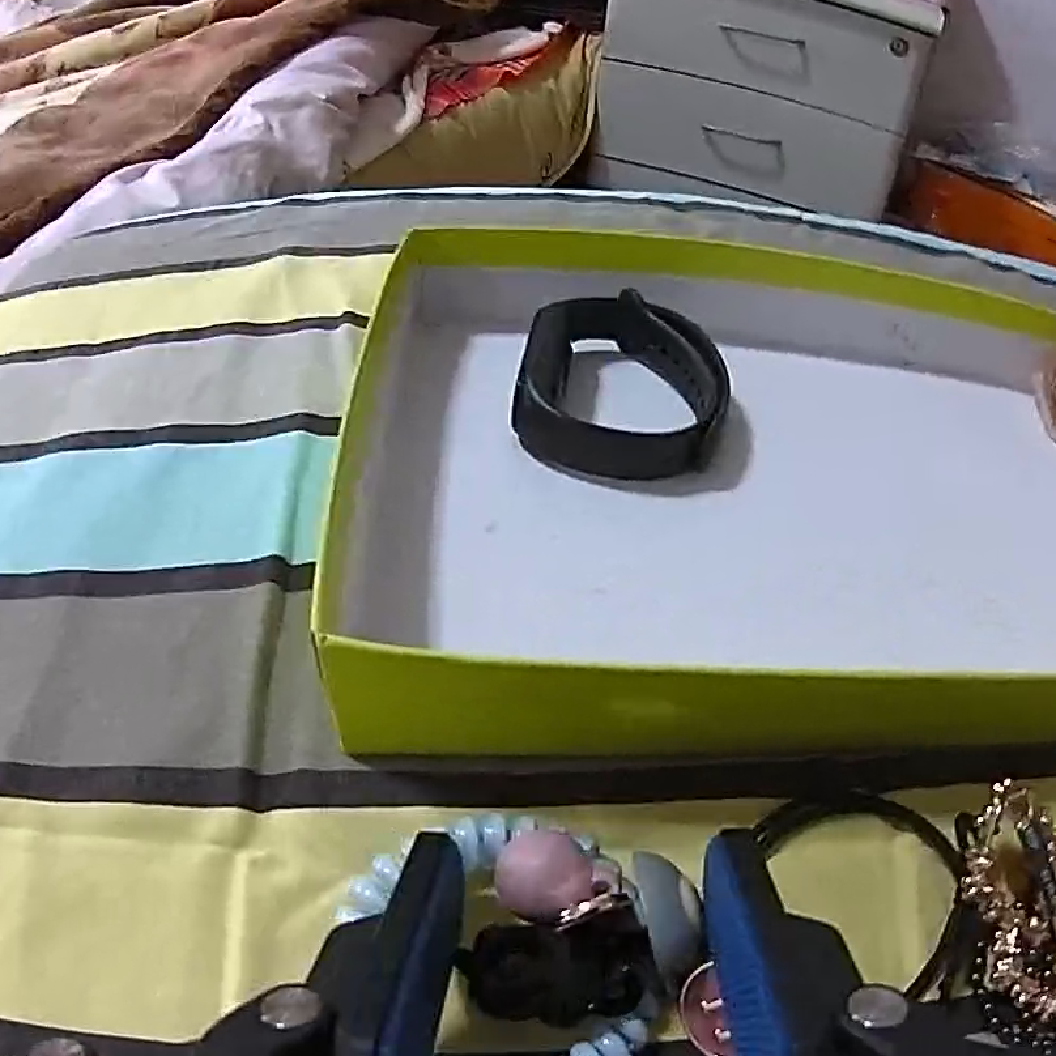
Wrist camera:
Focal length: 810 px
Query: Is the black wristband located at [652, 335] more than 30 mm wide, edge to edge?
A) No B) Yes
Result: B
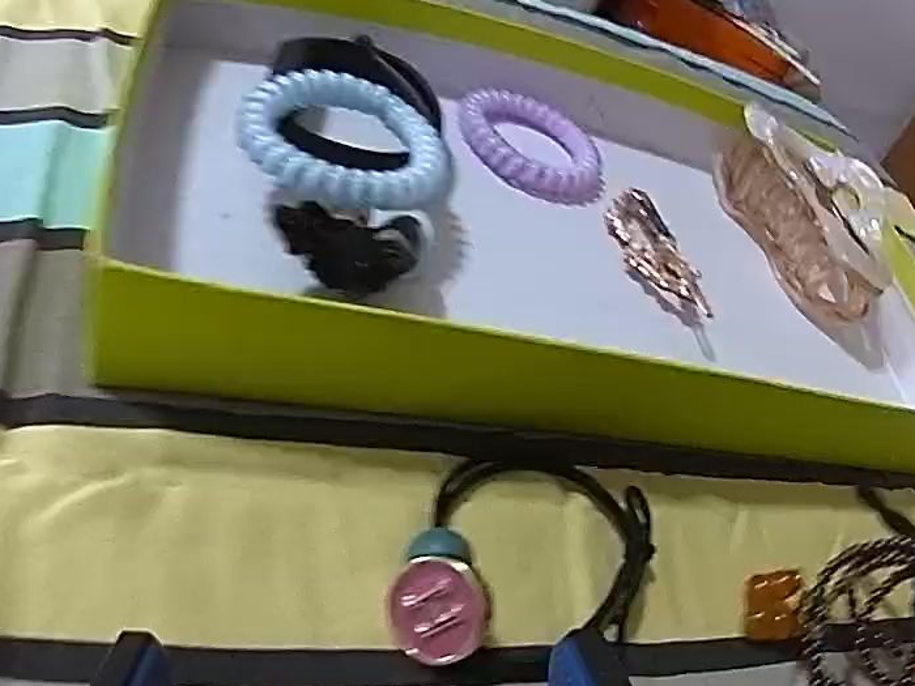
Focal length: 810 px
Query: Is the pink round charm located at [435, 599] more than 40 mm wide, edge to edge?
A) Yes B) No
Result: B
